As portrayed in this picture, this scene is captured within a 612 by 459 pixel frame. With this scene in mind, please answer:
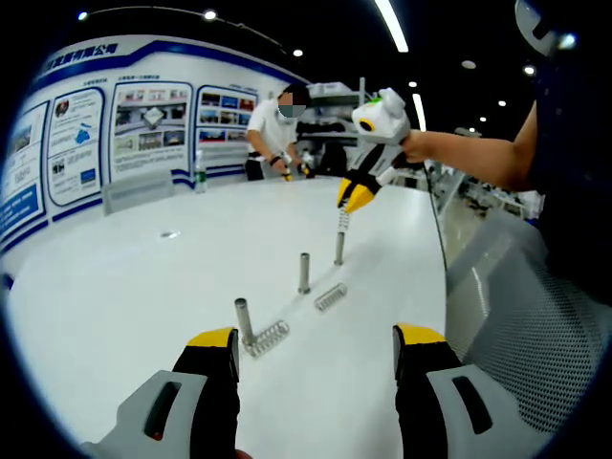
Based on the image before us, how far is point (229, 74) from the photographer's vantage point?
5.748ft

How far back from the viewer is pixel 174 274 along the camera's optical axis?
0.906 ft

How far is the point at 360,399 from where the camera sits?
12.9 cm

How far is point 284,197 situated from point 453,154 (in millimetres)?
671

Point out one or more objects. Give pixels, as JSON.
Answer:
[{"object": "mesh chair", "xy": [535, 316]}, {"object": "distant bench", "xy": [311, 184]}]

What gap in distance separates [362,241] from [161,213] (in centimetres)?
68.7

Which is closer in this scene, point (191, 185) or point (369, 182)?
point (369, 182)

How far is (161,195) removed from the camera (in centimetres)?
82.0

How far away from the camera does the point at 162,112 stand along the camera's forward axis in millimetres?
1326

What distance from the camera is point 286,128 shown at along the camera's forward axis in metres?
1.41

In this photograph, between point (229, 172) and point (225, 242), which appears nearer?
point (225, 242)

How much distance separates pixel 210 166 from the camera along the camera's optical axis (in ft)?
6.79

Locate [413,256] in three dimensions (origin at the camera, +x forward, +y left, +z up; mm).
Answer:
(385, -212, -47)

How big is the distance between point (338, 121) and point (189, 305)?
2556 millimetres

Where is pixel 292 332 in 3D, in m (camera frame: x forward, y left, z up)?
(0.205, 0.022, -0.108)

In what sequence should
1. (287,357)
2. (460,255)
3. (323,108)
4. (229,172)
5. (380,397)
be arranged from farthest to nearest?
(323,108), (229,172), (460,255), (287,357), (380,397)

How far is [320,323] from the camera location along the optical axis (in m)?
0.22

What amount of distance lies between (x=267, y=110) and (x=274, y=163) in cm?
46.5
